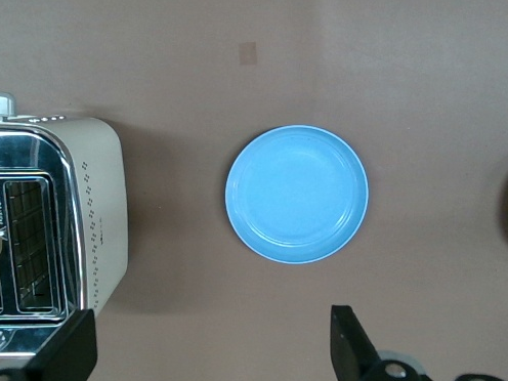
How should I move — left/right, up/down — so the gripper aims at the toaster seen at 51,169, in cm? Roughly is fine. Positive means right and up.
-17, 4
How should I move — left/right, up/down — so the gripper aims at the blue plate seen at 297,179, in cm? Roughly is fine. Positive means right and up.
9, 1
What forward advance puts the fingertips level with the toaster seen at 51,169, in cm? Roughly is fine.
22
